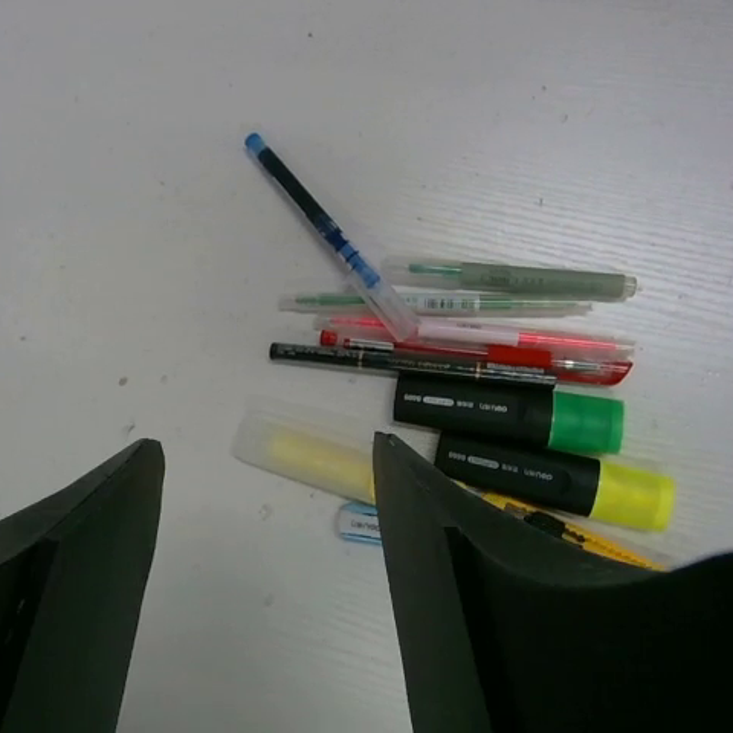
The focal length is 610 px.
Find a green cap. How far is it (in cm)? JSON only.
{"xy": [585, 423], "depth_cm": 27.5}
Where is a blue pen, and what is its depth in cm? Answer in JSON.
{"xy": [374, 290], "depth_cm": 30.0}
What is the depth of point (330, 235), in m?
0.311
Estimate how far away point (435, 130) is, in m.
0.314
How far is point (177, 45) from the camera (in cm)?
34.8
